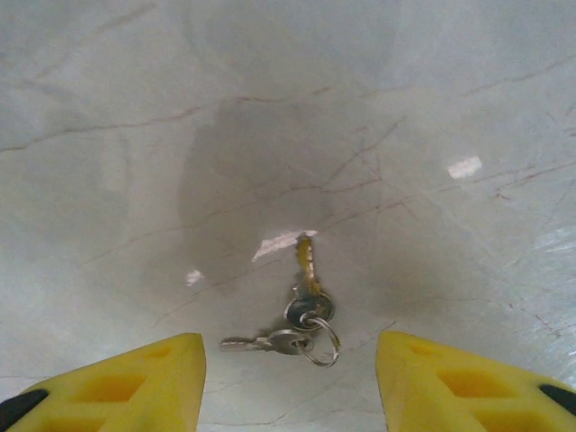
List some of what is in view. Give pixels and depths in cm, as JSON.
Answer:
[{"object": "flat key", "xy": [308, 309], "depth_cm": 10.1}]

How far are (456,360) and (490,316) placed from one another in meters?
0.034

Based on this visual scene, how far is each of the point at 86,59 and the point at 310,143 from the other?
5.0cm

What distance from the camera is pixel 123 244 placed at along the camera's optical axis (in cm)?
9.6

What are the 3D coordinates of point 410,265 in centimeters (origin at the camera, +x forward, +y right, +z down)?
(9.1, 3.3, 1.2)

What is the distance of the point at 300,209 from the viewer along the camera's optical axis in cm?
8.6

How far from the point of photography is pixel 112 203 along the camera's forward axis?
0.090 metres

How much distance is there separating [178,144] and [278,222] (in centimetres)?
3.0

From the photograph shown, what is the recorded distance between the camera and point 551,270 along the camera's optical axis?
8.9cm

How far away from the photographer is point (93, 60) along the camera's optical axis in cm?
7.3

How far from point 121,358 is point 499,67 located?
0.097 meters

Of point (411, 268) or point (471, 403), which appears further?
point (411, 268)

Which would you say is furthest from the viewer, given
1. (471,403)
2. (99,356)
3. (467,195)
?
(99,356)

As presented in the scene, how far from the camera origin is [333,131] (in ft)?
0.249

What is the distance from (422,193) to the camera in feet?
0.266

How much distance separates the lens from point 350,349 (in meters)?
0.109

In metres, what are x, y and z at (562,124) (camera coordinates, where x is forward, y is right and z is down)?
(0.071, 0.057, -0.019)

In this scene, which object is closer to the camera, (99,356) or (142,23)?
(142,23)
